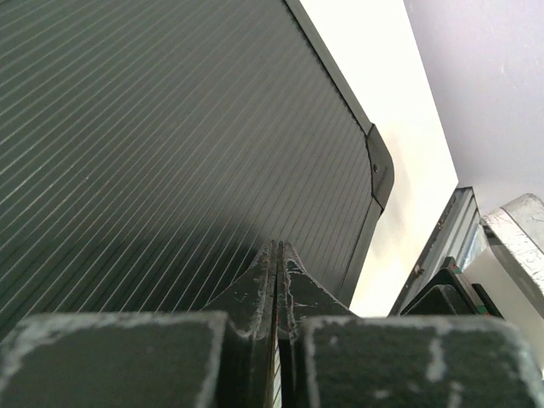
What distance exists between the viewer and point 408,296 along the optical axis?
0.45 meters

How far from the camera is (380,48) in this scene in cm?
49.0

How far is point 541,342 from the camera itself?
0.508ft

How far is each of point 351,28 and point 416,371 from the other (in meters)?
0.47

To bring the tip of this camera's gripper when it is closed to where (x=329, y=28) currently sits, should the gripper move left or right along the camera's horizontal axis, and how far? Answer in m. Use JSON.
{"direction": "right", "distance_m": 0.061}

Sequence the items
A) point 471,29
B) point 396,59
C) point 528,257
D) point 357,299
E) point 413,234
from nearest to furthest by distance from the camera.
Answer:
point 528,257 < point 357,299 < point 413,234 < point 396,59 < point 471,29

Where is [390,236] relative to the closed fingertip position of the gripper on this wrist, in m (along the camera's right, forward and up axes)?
(0.141, 0.286, -0.021)

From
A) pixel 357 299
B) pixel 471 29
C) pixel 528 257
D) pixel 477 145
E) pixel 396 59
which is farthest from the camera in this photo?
pixel 477 145

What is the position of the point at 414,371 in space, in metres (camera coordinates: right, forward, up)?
(0.012, 0.030, -0.014)

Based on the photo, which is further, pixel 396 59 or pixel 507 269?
pixel 396 59

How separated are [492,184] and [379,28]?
394 mm

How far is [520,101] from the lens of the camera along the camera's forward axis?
601 millimetres

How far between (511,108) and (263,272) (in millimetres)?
681

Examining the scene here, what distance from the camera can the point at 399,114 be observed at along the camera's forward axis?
1.651 ft

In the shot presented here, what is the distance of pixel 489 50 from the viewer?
0.59 m

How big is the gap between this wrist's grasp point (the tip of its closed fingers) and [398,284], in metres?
0.33

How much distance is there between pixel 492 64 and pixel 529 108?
0.319 ft

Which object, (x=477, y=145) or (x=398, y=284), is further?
(x=477, y=145)

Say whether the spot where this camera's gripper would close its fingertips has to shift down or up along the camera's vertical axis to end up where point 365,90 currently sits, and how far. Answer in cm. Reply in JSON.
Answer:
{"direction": "up", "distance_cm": 15.6}

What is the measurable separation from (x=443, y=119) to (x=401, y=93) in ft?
0.70

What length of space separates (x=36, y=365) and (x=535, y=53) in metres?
0.73

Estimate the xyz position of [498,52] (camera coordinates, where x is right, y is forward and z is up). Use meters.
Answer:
(0.372, 0.586, 0.249)

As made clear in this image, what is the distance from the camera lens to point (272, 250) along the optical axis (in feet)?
0.43

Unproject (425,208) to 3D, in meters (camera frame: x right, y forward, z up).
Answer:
(0.224, 0.526, -0.007)

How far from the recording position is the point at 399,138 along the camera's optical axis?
492 mm

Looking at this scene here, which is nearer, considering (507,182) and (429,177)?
(429,177)

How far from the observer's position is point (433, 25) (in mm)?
620
